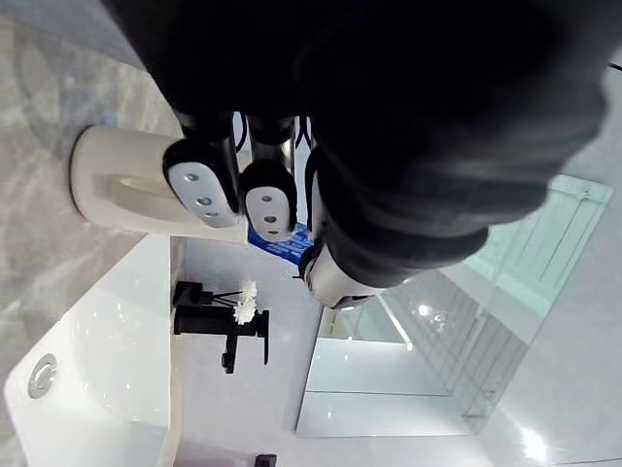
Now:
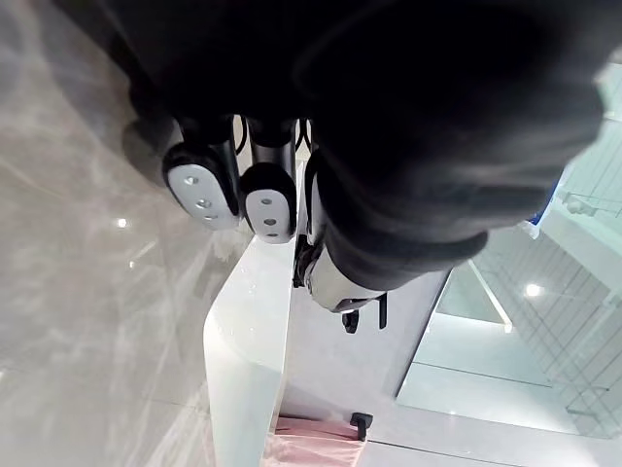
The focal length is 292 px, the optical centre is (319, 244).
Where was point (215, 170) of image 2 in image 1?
on the gripper
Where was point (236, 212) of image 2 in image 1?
on the gripper
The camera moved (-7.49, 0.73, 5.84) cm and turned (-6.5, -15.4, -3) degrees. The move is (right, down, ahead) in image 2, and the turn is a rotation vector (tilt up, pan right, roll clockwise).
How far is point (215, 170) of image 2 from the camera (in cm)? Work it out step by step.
Same point in image 1: it moves with the camera, so can't triangulate
Depth ≈ 9.3 cm
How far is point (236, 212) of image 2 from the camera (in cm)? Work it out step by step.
Same point in image 1: it moves with the camera, so can't triangulate
Depth ≈ 11.8 cm
